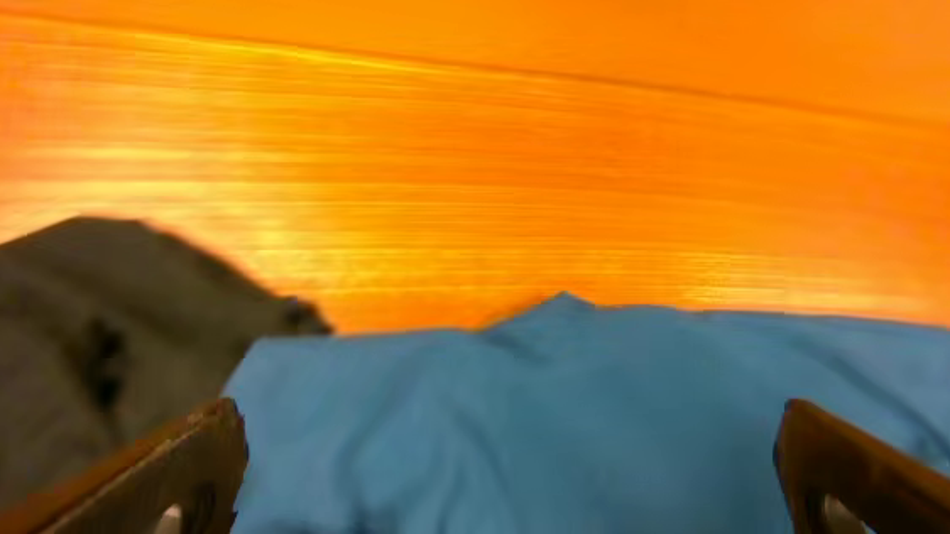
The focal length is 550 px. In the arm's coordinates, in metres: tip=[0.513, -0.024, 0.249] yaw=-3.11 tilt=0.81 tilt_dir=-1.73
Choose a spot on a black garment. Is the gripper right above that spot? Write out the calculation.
Black garment: at (120, 320)
Spot straight below the gripper: (426, 422)
Offset right in the image: about -0.167 m
Offset up in the image: about 0.049 m
Image right, in the arm's axes = (cos(yaw), sin(yaw)) = (cos(-3.11), sin(-3.11)) = (-1.000, -0.032)
Image up, in the arm's axes = (-sin(yaw), cos(yaw)) = (0.032, -1.000)
Move = offset right * image right + offset up * image up = -0.167 * (-1.000, -0.032) + 0.049 * (0.032, -1.000) = (0.169, -0.044) m
Target = tip + move = (0.513, -0.024) + (0.169, -0.044) = (0.682, -0.068) m
Distance to move = sqrt(0.169^2 + (-0.044)^2) = 0.175 m
Lined up (within 0.02 m)? 0.175 >= 0.02, so no
